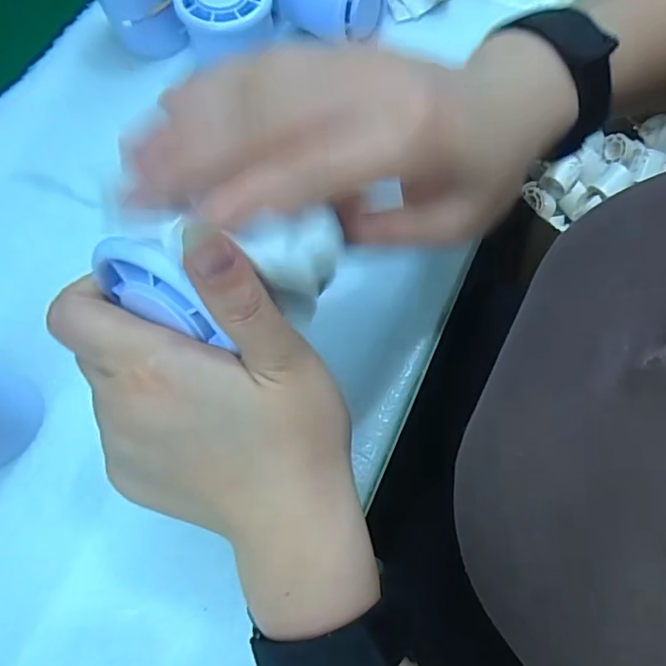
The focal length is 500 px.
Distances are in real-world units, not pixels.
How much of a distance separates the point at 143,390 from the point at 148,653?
0.162 meters

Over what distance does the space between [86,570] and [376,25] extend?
1.273ft

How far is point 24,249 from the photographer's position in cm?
34.3

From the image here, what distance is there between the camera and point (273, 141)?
0.500ft

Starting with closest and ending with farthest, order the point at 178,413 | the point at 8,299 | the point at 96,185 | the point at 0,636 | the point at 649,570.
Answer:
the point at 649,570
the point at 178,413
the point at 0,636
the point at 8,299
the point at 96,185

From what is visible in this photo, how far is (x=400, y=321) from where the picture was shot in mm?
286

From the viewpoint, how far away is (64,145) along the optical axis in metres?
0.376

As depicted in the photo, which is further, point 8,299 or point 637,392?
point 8,299

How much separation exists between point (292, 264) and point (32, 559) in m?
0.219

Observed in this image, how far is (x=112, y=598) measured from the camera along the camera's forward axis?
25.4cm

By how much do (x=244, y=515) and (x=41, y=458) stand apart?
0.168 metres

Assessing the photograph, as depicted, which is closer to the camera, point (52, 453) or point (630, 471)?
point (630, 471)

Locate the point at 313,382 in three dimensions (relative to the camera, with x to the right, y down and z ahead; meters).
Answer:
(-0.004, 0.017, 0.161)

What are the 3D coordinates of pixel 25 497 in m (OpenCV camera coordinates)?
(-0.152, 0.086, 0.276)

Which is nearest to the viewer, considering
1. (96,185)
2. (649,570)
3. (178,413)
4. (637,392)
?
(649,570)

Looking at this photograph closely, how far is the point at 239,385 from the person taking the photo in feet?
0.506

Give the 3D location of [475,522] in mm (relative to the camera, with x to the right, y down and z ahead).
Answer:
(53, 70, 173)

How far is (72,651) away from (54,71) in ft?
1.216

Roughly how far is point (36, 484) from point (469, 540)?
223 mm

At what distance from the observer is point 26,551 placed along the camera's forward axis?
0.876ft

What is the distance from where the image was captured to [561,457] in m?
0.149

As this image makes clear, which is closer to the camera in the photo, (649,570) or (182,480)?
(649,570)

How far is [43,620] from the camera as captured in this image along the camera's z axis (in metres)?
0.254
